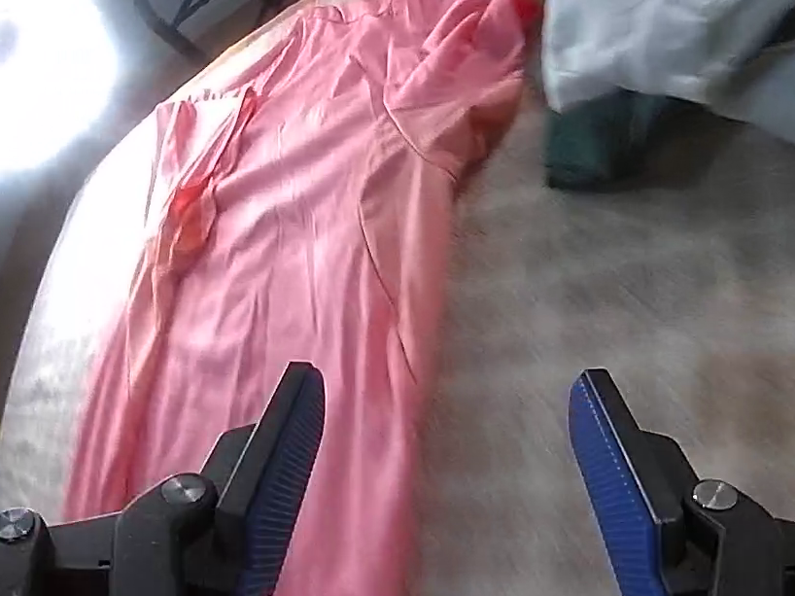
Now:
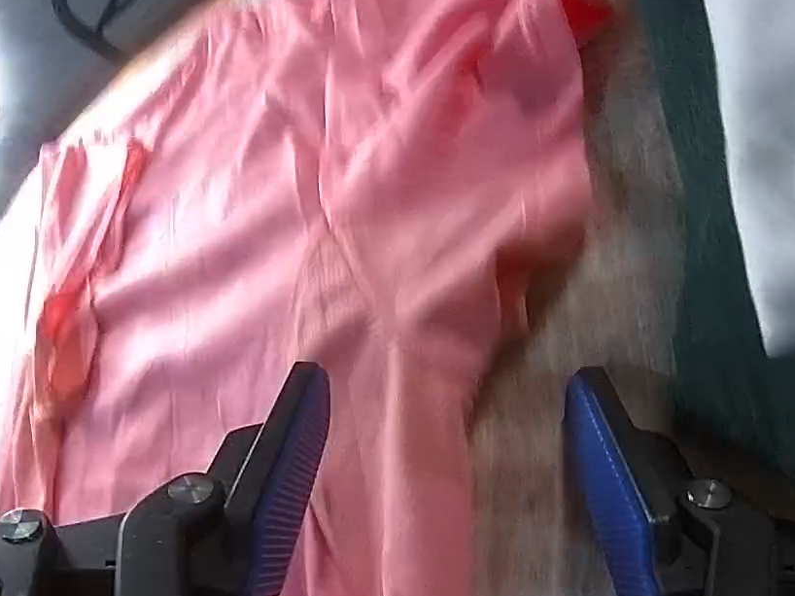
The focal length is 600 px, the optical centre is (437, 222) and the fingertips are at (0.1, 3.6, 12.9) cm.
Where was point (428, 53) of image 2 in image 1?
[446, 30]
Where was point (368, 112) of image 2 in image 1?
[412, 63]
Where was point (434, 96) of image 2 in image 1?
[447, 50]
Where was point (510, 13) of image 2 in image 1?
[488, 8]
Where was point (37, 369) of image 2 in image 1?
[162, 241]
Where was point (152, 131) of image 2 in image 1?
[260, 84]
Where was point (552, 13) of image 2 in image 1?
[508, 8]
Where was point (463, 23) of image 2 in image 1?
[467, 14]
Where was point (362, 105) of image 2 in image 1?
[409, 59]
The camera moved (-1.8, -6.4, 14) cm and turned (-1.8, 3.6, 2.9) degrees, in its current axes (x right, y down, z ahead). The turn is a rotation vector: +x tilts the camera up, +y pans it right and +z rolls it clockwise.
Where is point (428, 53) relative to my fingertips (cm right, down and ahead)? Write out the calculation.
Match in image 1: (446, 30)
Lens distortion: too large to triangulate
Estimated depth ~ 17.5 cm
Right of the camera = (x - centre x) * depth / focal length = (428 - 437) * 17.5 / 600 = -0.3 cm
Down from the camera = (y - centre y) * depth / focal length = (53 - 222) * 17.5 / 600 = -4.9 cm
From the fingertips = (right, down, depth) - fingertips = (-0.3, -4.9, 17.5) - (0.1, 3.6, 12.9) = (-0.4, -8.5, 4.6) cm
Between the fingers? no
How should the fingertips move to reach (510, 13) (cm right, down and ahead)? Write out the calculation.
Match in image 1: (488, 8)
Lens distortion: small
Without the rotation = (488, 8) rotated by (1.8, -3.6, -2.9) degrees = (439, -14)
Disparity in x = 439 - 510 = -71 px
Pixels from centre = 439 - 437 = 2 px
Depth = (focal length * move right - pixels from centre * move ahead) / disparity = (600 * (-1.8) - 2 * 14) / (-71) = (-1080 - 28) / (-71) = -1108 / (-71) = 15.6 cm
Right of the camera ~ 2.0 cm
Down from the camera ~ -5.7 cm
From the fingertips = (right, down, depth) - fingertips = (2.0, -5.7, 15.6) - (0.1, 3.6, 12.9) = (1.9, -9.3, 2.7) cm
Between the fingers? no
